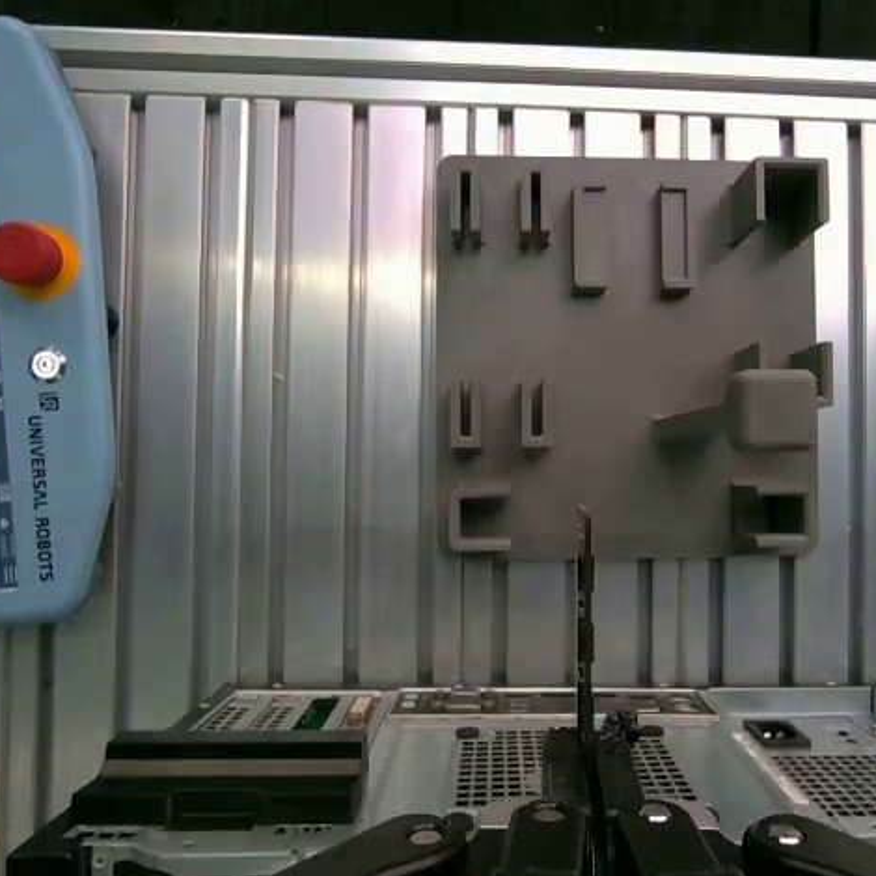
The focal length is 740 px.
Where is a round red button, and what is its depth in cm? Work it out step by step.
Pixel: (25, 256)
Endpoints: (23, 222), (23, 286)
Size in pixels = 286 - 222 = 64 px
Real size ≈ 2.9 cm
Depth = focal length × real size / size in pixels = 740 × 2.9 / 64 = 33.5 cm
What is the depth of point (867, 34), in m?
1.272
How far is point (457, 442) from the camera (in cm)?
36.9
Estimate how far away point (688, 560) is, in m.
0.405
